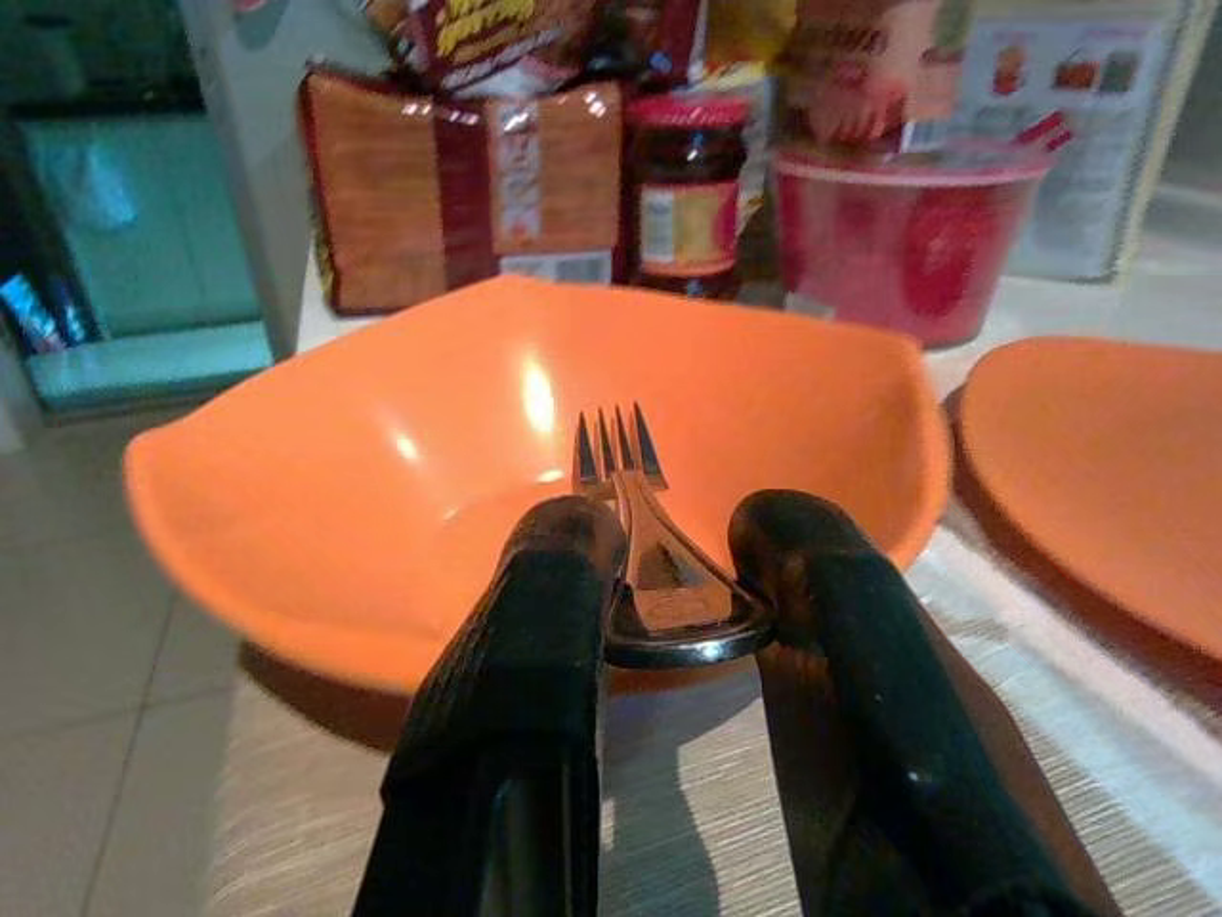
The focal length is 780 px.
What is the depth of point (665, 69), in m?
0.405
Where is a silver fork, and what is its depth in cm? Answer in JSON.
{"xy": [680, 612], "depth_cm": 9.8}
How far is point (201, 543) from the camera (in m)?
0.160
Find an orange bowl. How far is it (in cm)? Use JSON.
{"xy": [333, 505], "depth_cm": 21.1}
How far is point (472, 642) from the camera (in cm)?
7.0
